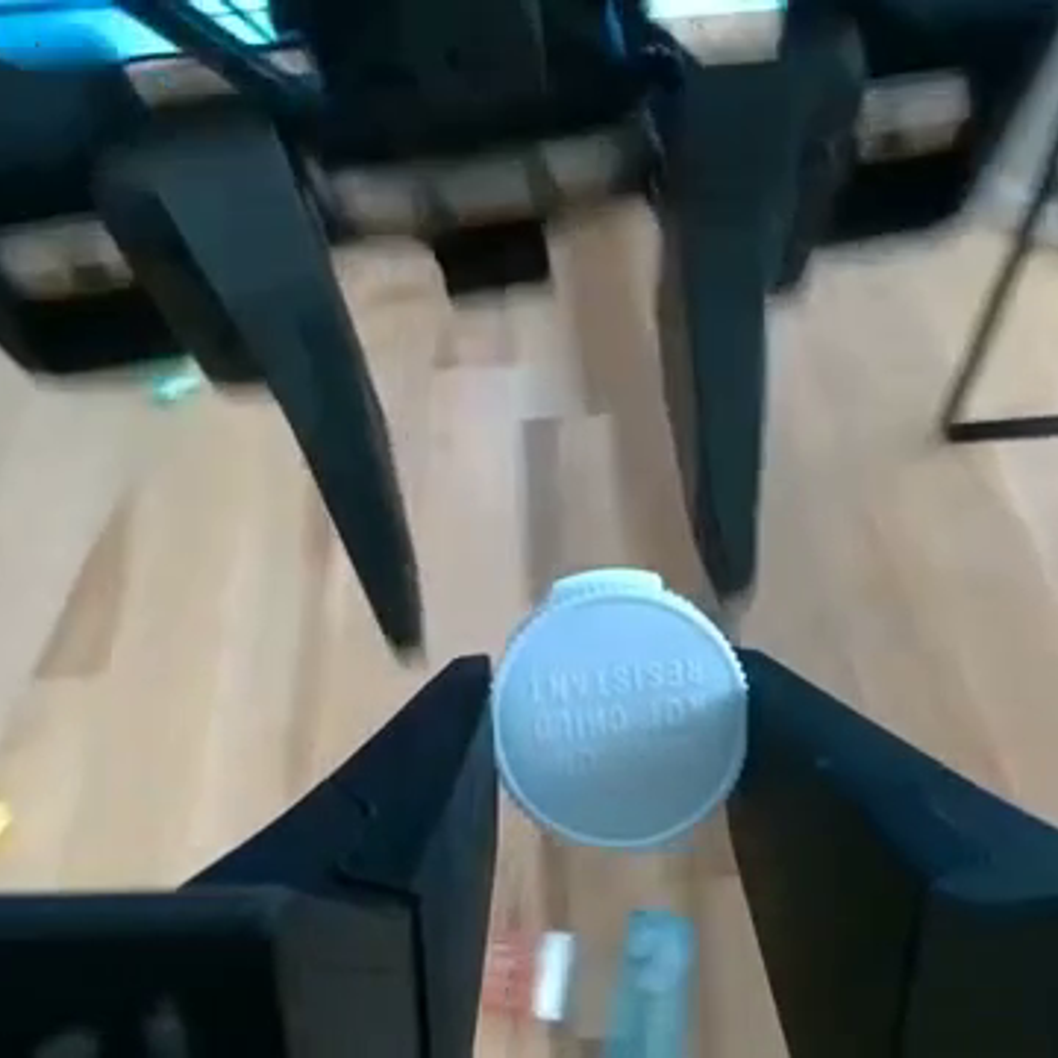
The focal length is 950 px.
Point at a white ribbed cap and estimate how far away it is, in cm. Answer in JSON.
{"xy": [618, 686], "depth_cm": 9.3}
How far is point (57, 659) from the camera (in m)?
0.408
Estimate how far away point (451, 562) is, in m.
0.428
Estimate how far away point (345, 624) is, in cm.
41.1
